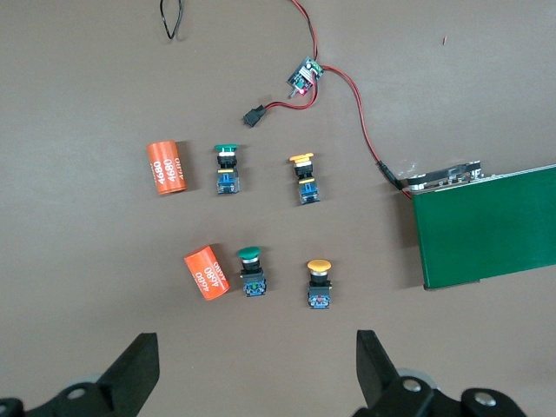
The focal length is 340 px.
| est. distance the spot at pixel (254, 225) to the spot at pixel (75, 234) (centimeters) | 31 |
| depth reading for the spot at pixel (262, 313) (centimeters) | 60 |
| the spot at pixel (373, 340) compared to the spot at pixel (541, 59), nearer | spot at pixel (373, 340) |
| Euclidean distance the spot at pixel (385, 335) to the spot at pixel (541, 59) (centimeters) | 52 |
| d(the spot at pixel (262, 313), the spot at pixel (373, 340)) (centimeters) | 48 |
